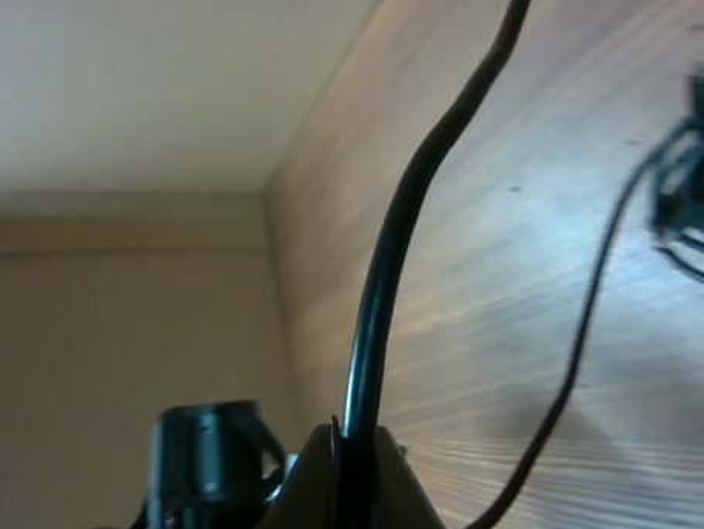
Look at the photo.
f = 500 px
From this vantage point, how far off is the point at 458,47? Approx. 47.8 cm.
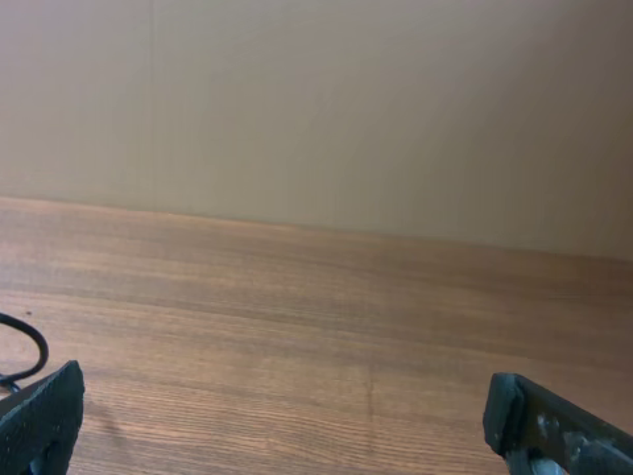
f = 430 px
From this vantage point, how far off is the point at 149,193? Approx. 62.2 cm.
